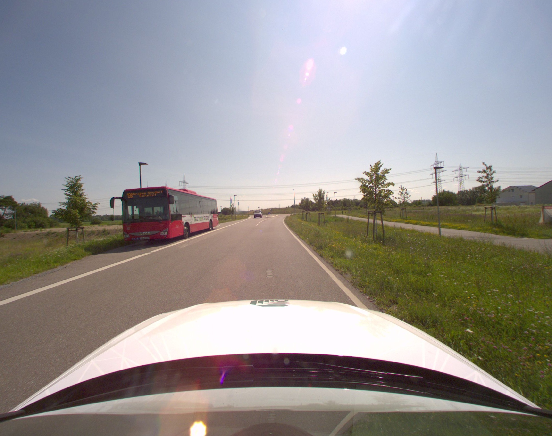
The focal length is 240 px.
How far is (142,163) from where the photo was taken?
50.2 feet

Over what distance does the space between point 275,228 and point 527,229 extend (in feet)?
59.1

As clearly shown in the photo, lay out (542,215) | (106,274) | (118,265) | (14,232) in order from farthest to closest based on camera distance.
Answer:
(14,232), (542,215), (118,265), (106,274)

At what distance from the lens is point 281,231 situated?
18.1m

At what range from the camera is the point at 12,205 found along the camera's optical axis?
66585 mm

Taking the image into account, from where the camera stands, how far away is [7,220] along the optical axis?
61.9 meters

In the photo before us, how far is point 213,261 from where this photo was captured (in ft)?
23.9

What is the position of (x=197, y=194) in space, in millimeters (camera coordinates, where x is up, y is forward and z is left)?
(1731, 17238, 5856)

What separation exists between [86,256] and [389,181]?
14557 mm

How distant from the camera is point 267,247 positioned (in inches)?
390

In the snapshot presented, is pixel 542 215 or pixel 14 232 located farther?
pixel 14 232

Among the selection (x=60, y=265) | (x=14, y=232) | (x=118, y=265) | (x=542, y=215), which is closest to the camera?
(x=118, y=265)

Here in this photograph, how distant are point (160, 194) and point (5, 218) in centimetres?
9252

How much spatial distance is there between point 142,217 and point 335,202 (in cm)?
4069

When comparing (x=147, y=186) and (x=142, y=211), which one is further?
(x=142, y=211)

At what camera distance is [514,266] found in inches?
267

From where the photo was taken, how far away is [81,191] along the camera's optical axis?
1269 cm

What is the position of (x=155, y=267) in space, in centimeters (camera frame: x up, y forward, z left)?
(-137, 653, 340)

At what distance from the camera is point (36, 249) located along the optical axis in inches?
1057

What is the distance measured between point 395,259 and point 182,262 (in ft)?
19.5

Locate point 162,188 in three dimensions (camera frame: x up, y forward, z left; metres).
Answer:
(1.51, 11.89, 5.90)

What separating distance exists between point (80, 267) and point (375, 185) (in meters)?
13.0

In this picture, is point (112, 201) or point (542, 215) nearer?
point (112, 201)
